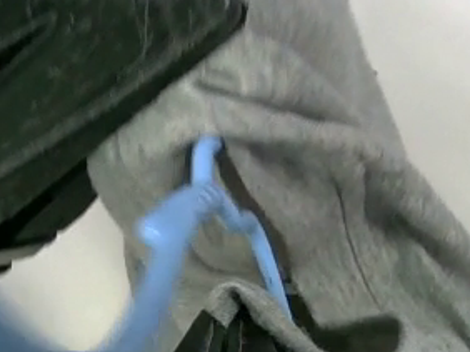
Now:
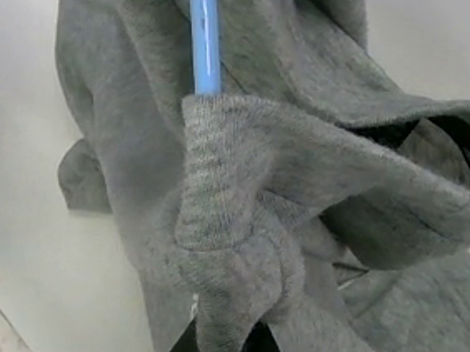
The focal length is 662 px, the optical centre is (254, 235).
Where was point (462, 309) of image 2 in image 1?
out of view
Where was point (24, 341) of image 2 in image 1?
out of view
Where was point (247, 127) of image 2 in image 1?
moved
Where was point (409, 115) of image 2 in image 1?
moved
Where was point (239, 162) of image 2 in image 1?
moved
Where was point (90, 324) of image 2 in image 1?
out of view
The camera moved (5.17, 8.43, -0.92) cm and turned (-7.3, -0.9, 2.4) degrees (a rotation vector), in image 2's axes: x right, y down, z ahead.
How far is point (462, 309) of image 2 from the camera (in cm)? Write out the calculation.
Match in image 1: out of view, so can't triangulate
Depth ≈ 33.3 cm
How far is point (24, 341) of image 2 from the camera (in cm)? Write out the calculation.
Match in image 1: out of view, so can't triangulate
Depth ≈ 42.0 cm
